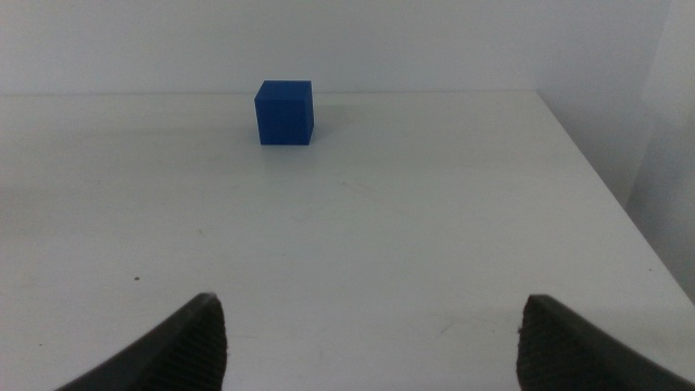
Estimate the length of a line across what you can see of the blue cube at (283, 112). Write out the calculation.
Physical span ~ 6.8 cm
Edges: (283, 80), (283, 144)
Apparent span = 144 - 80 = 64 px
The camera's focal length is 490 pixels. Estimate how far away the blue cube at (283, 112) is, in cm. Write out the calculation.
Distance from the camera = focal length * physical span / apparent span = 490 * 6.8 / 64 = 52.1 cm
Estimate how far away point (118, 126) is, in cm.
55.8
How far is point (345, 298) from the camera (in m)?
0.333
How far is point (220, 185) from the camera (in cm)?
45.6
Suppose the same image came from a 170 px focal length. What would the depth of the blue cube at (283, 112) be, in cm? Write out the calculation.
Distance from the camera = focal length * physical span / apparent span = 170 * 6.8 / 64 = 18.1 cm
